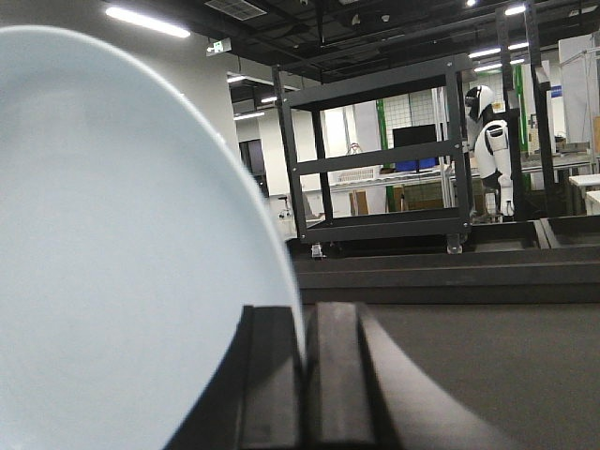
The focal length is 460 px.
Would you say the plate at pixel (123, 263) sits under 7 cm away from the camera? No.
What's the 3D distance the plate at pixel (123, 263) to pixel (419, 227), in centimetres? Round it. About 158 cm.
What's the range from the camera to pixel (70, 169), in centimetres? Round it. About 17 cm.
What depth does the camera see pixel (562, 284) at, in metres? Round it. About 0.92 m.
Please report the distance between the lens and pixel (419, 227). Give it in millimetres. About 1667 mm.
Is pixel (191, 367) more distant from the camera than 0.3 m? No.
